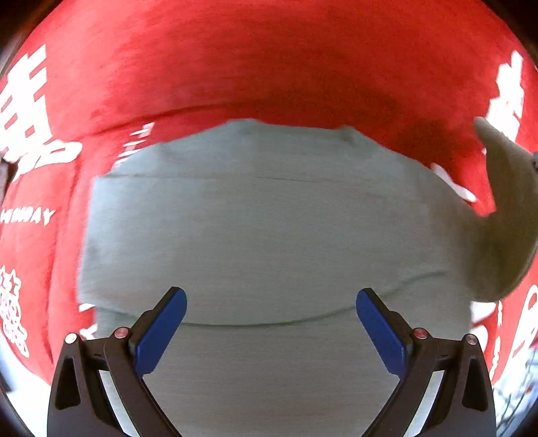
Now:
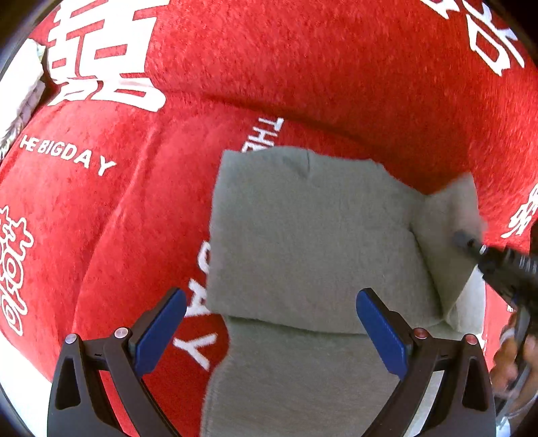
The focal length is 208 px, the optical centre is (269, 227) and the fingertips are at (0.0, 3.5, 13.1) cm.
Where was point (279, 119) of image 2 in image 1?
[147, 125]
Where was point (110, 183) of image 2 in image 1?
[53, 227]
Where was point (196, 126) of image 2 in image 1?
[94, 161]
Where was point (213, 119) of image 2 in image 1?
[103, 149]
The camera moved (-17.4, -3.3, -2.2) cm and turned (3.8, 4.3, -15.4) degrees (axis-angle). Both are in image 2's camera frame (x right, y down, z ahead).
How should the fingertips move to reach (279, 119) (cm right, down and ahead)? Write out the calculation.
Same point in image 1: (147, 125)
Lens distortion: too large to triangulate
Depth by eye ≈ 27.7 cm
Right of the camera ≈ 1.5 cm
Down from the camera ≈ -16.0 cm
From the fingertips = (right, down, depth) - fingertips = (1.5, -16.0, 27.7) - (0.0, 3.5, 13.1) = (1.5, -19.5, 14.6) cm
Between the fingers? no
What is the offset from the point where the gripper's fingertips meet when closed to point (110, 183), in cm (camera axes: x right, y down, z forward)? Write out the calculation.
Same point in image 1: (53, 227)
Lens distortion: too large to triangulate
Depth by eye ≈ 20.6 cm
Right of the camera ≈ -20.6 cm
Down from the camera ≈ -5.8 cm
From the fingertips = (right, down, depth) - fingertips = (-20.6, -5.8, 20.6) - (0.0, 3.5, 13.1) = (-20.6, -9.3, 7.5) cm
Between the fingers? no
